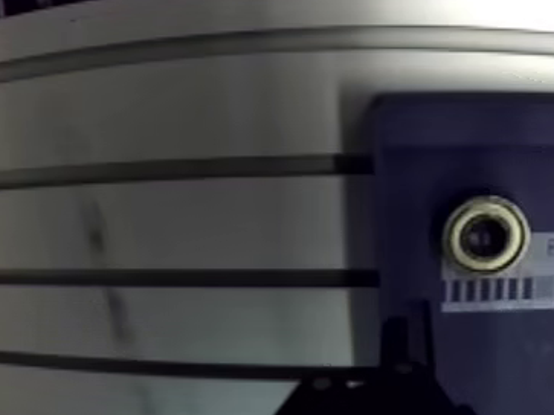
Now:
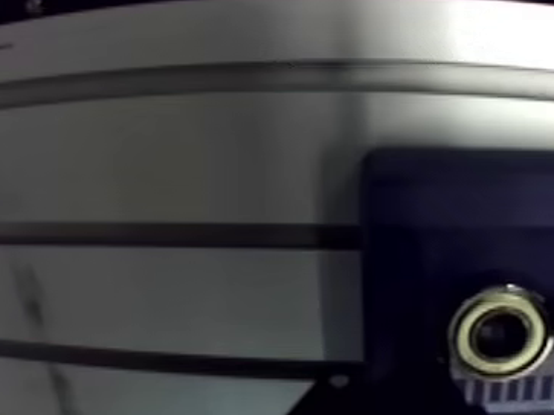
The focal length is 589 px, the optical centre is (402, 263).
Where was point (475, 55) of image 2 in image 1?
[458, 20]
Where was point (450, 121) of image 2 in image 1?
[441, 71]
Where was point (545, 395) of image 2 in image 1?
[527, 296]
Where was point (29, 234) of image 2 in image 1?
[94, 175]
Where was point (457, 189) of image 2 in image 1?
[445, 118]
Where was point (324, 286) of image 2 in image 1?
[343, 205]
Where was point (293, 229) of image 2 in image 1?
[318, 160]
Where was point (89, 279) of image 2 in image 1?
[147, 209]
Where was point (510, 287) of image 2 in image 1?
[492, 198]
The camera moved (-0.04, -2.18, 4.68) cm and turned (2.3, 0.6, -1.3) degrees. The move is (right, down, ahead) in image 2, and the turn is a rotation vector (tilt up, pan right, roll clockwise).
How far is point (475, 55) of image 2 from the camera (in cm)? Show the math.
In image 1: (458, 20)
Lens distortion: too large to triangulate
Estimated depth ≈ 15.9 cm
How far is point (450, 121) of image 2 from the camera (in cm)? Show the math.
In image 1: (441, 71)
Lens distortion: too large to triangulate
Estimated depth ≈ 16.7 cm
